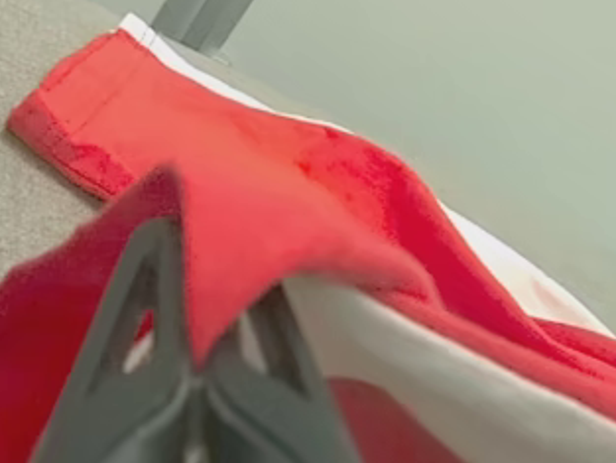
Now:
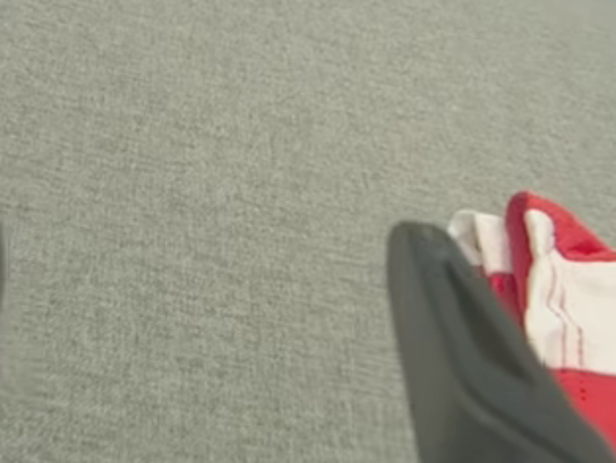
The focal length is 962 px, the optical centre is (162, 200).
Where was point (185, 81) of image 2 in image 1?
out of view
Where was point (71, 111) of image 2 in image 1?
out of view
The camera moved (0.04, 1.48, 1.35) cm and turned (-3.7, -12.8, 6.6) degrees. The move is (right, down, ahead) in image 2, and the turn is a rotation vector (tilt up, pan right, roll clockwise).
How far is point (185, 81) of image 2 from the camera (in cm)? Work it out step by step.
Same point in image 1: out of view, so can't triangulate
Depth by eye ≈ 27.5 cm
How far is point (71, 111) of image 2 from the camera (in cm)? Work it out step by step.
Same point in image 1: out of view, so can't triangulate
Depth by eye ≈ 25.0 cm
